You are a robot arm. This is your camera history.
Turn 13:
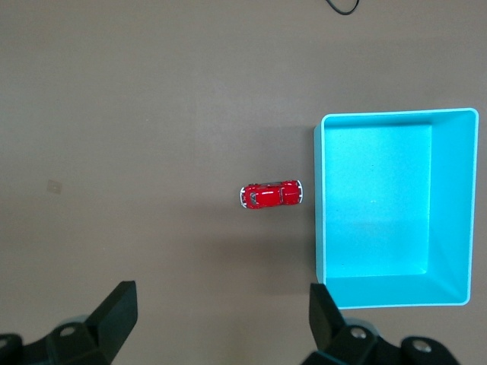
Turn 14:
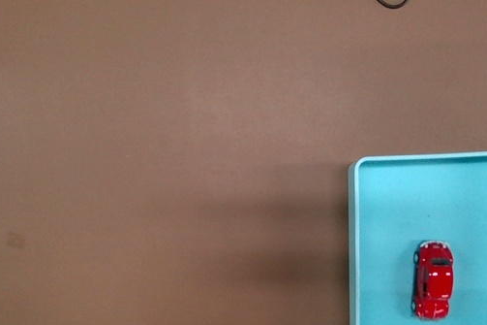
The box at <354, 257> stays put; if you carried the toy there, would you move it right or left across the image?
Left
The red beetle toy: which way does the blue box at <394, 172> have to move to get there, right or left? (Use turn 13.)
Left
